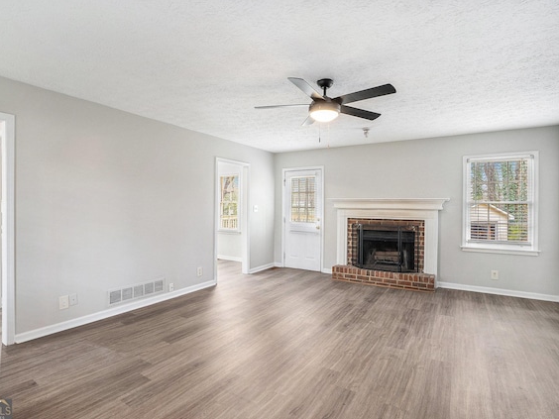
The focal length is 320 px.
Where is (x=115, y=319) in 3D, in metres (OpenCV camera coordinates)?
(-1.99, 1.33, 3.81)

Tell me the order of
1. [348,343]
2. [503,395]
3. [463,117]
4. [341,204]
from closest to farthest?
[503,395] < [348,343] < [463,117] < [341,204]

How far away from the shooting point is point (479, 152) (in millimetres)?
5291

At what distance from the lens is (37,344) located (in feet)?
10.1

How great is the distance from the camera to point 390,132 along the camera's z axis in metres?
5.19

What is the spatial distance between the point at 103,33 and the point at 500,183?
5664 millimetres

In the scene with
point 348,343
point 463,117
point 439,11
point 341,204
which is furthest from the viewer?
point 341,204

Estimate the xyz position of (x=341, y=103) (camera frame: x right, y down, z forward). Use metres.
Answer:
(0.56, -0.96, 2.94)

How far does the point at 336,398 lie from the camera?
2352mm

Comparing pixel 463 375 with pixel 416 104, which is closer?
pixel 463 375

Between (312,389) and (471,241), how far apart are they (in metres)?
4.26

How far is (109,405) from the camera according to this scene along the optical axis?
7.17 feet

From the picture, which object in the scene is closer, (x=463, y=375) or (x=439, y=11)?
(x=439, y=11)

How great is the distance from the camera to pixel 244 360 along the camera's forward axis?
114 inches

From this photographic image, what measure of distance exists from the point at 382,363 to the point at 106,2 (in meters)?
3.40

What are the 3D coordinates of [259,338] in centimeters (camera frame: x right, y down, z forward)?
(-22, 135, 336)

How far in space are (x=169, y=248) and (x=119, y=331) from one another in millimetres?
1457

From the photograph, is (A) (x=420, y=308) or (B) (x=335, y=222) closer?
(A) (x=420, y=308)

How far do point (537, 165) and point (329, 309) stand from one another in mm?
3765

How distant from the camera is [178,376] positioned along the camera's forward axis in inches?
101

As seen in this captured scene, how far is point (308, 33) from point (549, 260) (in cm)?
498

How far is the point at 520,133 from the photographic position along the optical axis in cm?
501

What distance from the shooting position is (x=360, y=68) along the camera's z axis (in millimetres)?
2842
